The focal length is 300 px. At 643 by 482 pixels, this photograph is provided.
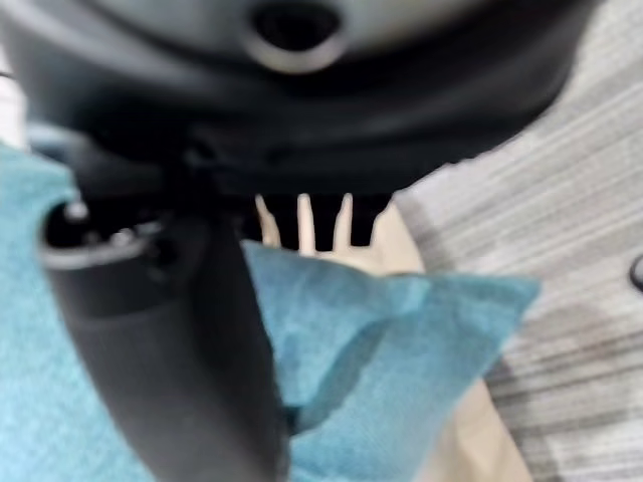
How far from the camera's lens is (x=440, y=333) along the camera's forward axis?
0.438 feet

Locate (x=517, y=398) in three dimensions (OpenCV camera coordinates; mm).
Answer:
(322, 240, 496)

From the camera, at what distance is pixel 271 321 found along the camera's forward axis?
135 millimetres

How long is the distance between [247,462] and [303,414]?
0.162ft

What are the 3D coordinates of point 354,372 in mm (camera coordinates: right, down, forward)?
(14, 50, 126)

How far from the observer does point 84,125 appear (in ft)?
0.167

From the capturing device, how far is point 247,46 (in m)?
0.042

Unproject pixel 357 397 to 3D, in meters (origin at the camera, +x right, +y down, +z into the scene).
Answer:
(0.015, 0.058, 0.121)

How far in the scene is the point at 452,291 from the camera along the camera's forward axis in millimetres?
142

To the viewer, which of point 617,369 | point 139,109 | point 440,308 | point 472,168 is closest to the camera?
point 139,109

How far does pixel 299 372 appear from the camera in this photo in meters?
0.127

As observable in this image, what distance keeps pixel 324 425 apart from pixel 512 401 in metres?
0.530

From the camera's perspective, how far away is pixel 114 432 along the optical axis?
0.130m

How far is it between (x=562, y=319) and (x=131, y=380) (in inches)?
22.79

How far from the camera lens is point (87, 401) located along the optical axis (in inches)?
5.27

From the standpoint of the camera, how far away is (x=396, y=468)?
12.1 cm

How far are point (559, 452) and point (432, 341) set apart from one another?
0.523m

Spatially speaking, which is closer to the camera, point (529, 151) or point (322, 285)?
point (322, 285)

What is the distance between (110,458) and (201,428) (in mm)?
101

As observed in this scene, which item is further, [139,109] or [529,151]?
[529,151]

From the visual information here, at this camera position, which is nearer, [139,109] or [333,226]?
[139,109]

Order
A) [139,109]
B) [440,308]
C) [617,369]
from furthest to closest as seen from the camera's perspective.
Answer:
1. [617,369]
2. [440,308]
3. [139,109]
